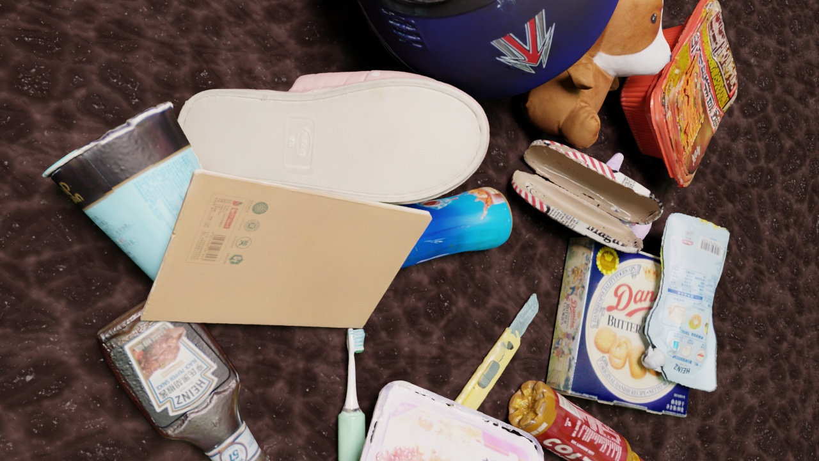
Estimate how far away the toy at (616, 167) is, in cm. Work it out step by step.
Endpoints: (611, 157), (645, 237)
Real size ≈ 10.4 cm
Size in pixels = √((645 − 611)² + (237 − 157)²) = 87 px
Focal length ≈ 590 px
Distance from the camera = focal length × real size / size in pixels = 590 × 10.4 / 87 = 70.5 cm
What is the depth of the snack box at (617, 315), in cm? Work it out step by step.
Endpoints: (607, 246), (607, 404)
Real size ≈ 18.7 cm
Size in pixels = 404 − 246 = 158 px
Distance from the camera = focal length × real size / size in pixels = 590 × 18.7 / 158 = 69.8 cm
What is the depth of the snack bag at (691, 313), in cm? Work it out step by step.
Endpoints: (693, 216), (677, 383)
Real size ≈ 19.4 cm
Size in pixels = √((693 − 677)² + (383 − 216)²) = 168 px
Distance from the camera = focal length × real size / size in pixels = 590 × 19.4 / 168 = 68.1 cm
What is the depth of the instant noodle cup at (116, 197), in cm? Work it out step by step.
Endpoints: (44, 170), (155, 277)
Real size ≈ 12.5 cm
Size in pixels = √((155 − 44)² + (277 − 170)²) = 154 px
Distance from the camera = focal length × real size / size in pixels = 590 × 12.5 / 154 = 47.9 cm
